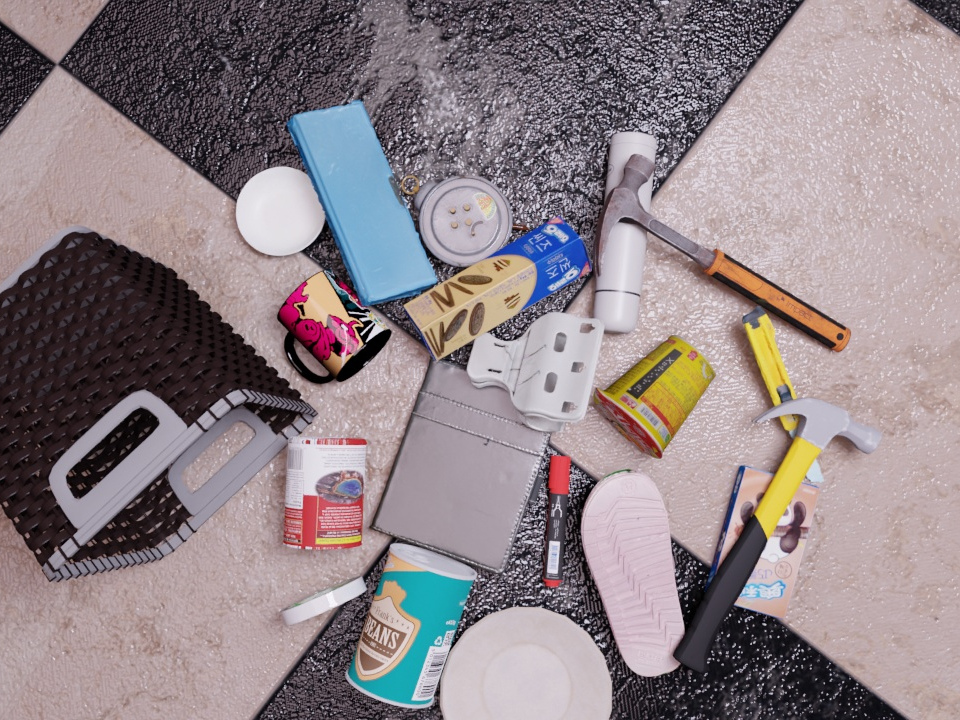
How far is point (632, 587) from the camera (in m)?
0.977
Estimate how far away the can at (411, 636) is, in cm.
99.2
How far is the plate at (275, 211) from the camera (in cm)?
106.6
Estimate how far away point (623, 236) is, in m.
1.012
